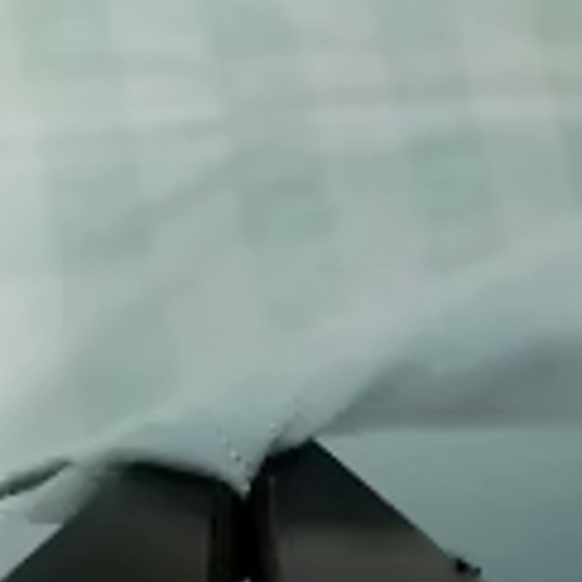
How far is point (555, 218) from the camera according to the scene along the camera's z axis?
0.51 metres

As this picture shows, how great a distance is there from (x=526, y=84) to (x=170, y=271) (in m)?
0.19

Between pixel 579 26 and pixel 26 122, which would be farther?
pixel 579 26

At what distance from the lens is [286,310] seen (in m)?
0.46

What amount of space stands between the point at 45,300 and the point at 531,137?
22.8cm

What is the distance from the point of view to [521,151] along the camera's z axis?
0.51 metres

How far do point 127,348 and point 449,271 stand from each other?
0.14 m

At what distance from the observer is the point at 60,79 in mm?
459

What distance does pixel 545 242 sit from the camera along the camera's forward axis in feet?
1.66

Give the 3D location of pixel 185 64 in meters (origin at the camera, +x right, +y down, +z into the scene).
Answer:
(-0.044, -0.094, 0.477)

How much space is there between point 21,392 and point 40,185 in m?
0.08

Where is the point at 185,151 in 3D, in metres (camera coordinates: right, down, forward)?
(-0.043, -0.057, 0.468)

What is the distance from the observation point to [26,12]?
46.2 cm

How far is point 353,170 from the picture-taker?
48.8 centimetres

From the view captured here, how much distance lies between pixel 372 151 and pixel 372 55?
4.5 centimetres

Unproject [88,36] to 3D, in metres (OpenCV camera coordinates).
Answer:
(-0.082, -0.104, 0.468)

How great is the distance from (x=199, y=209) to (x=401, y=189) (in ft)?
0.29

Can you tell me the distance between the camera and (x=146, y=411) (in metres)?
0.44

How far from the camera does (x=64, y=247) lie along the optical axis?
1.456ft
